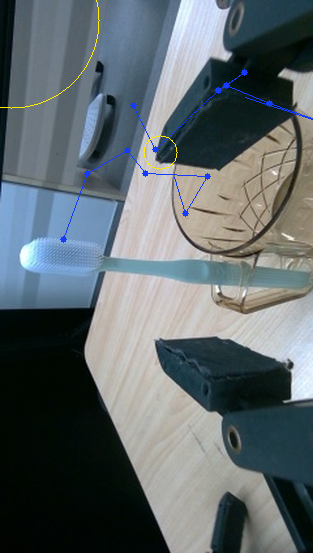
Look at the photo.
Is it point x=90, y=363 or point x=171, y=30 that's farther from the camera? point x=171, y=30
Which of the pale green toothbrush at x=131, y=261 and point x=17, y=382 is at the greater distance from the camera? point x=17, y=382
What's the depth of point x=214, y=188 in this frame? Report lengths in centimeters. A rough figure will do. 18 centimeters
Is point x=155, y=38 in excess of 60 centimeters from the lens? yes
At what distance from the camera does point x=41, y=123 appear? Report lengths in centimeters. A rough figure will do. 123 centimeters
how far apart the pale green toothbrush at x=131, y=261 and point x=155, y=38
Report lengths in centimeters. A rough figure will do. 180 centimeters
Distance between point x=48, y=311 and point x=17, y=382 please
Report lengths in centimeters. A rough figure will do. 41 centimeters
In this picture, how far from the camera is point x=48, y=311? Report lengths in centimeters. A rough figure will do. 162 centimeters
